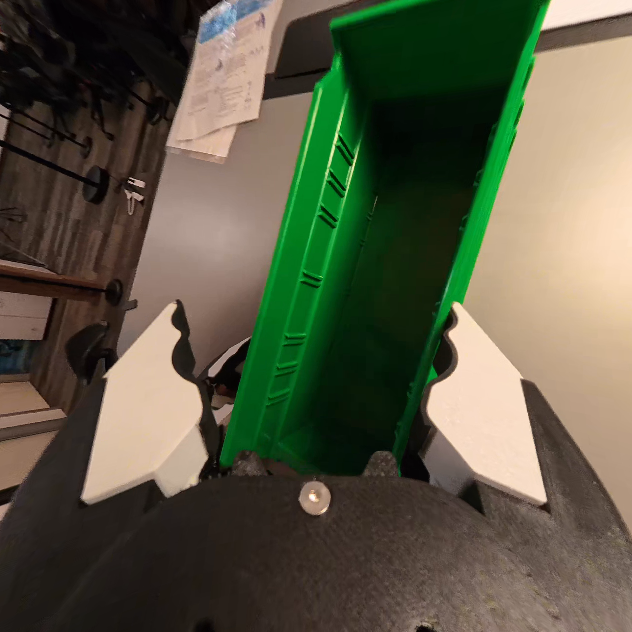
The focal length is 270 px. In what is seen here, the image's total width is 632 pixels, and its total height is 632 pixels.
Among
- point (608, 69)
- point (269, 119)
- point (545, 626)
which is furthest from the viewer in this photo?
point (269, 119)

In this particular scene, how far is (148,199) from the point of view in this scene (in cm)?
231.9

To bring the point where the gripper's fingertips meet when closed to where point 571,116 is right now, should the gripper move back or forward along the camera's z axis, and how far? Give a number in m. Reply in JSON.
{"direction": "forward", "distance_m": 0.104}

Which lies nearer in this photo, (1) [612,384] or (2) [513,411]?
(2) [513,411]

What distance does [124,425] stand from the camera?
0.218 feet

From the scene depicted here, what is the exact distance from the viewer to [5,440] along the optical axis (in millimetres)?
2246

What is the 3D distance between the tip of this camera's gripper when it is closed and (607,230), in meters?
0.281

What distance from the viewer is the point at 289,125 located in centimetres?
43.1

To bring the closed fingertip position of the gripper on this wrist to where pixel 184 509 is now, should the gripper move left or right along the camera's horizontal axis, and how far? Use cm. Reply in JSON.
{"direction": "left", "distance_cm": 2.3}

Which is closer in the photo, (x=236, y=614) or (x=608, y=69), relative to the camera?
(x=236, y=614)

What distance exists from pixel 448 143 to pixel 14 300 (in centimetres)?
408.0

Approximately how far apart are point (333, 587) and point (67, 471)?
0.059 m

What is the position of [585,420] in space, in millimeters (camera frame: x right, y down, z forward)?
(234, 90, 230)

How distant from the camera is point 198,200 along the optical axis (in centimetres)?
52.5

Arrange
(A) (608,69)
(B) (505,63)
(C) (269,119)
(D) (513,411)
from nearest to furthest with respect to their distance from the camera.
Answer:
(D) (513,411) < (B) (505,63) < (A) (608,69) < (C) (269,119)

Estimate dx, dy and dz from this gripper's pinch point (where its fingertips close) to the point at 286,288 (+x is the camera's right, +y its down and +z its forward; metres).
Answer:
(-0.019, -0.004, 0.026)

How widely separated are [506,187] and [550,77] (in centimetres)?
11.4

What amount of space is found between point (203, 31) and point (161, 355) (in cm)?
80.9

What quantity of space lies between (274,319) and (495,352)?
125mm

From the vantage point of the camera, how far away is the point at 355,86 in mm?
181

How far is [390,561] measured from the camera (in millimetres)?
43

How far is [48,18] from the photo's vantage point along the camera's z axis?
1.360 meters

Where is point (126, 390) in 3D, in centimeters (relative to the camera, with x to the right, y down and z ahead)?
(-5.4, 2.1, 7.5)

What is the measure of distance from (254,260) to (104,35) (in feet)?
8.051

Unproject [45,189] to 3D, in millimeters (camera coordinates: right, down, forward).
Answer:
(-3610, -1685, 3540)

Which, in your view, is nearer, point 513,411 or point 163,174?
point 513,411

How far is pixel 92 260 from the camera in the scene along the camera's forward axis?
2.681 metres
